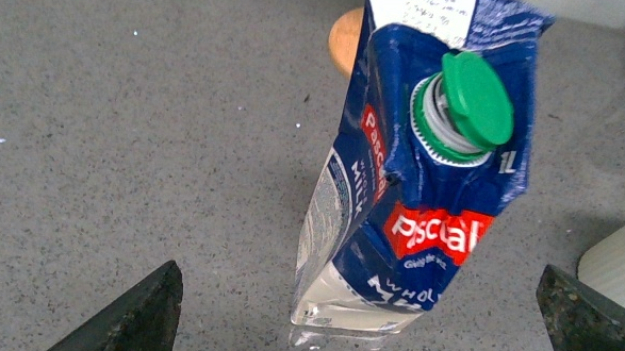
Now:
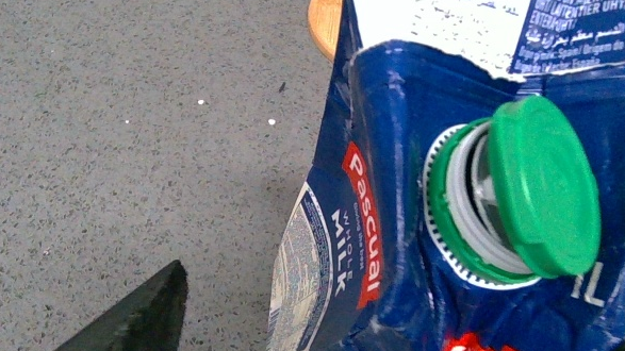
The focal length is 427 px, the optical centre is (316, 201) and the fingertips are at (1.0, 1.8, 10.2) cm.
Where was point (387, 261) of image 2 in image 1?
[388, 145]
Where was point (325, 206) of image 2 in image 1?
[346, 162]
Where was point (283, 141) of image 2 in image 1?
[307, 141]
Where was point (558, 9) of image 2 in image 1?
[491, 13]
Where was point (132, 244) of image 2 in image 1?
[184, 215]
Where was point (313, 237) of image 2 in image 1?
[336, 190]
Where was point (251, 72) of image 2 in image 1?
[281, 86]
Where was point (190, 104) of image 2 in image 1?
[231, 110]
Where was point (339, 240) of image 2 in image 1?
[357, 183]
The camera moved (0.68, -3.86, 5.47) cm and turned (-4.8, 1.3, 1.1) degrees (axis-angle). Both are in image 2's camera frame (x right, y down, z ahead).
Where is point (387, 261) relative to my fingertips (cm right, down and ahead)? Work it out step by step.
Same point in image 1: (388, 145)
Lens distortion: small
With the camera's turn undone = (388, 145) rotated by (4.8, -1.3, -1.1) degrees = (378, 107)
Shift in y = 107 - 261 = -154 px
Pixels from centre = 107 - 201 = -94 px
Depth = (focal length * move down - pixels from centre * move ahead) / shift = (427 * (-3.86) - (-94) * 5.47) / (-154) = (-1648.22 - (-514.18)) / (-154) = -1134.04 / (-154) = 7.4 cm
Right of the camera = (x - centre x) * depth / focal length = (387 - 316) * 7.4 / 427 = 1.2 cm
Down from the camera = (y - centre y) * depth / focal length = (261 - 201) * 7.4 / 427 = 1.0 cm
From the fingertips = (right, down, depth) - fingertips = (1.2, 1.0, 7.4) - (1.0, 1.8, 10.2) = (0.2, -0.8, -2.8) cm
Between the fingers? no
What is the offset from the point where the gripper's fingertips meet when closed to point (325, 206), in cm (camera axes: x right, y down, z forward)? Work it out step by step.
Same point in image 1: (346, 162)
Lens distortion: small
With the camera's turn undone = (346, 162) rotated by (4.8, -1.3, -1.1) degrees = (335, 125)
Shift in y = 125 - 206 = -81 px
Pixels from centre = 125 - 201 = -76 px
Depth = (focal length * move down - pixels from centre * move ahead) / shift = (427 * (-3.86) - (-76) * 5.47) / (-81) = (-1648.22 - (-415.72)) / (-81) = -1232.5 / (-81) = 15.2 cm
Right of the camera = (x - centre x) * depth / focal length = (325 - 316) * 15.2 / 427 = 0.3 cm
Down from the camera = (y - centre y) * depth / focal length = (206 - 201) * 15.2 / 427 = 0.2 cm
From the fingertips = (right, down, depth) - fingertips = (0.3, 0.2, 15.2) - (1.0, 1.8, 10.2) = (-0.7, -1.6, 5.0) cm
Between the fingers? no
